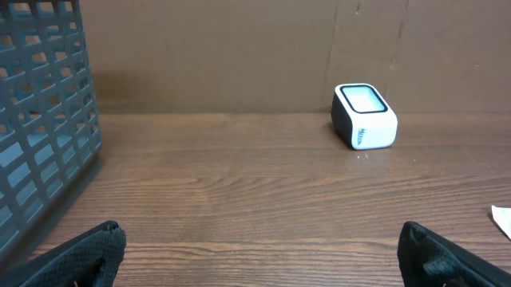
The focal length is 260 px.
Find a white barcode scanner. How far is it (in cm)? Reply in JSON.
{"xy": [364, 119], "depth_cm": 45.7}
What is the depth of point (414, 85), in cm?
60.3
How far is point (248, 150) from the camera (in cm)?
47.9
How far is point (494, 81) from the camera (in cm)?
59.7
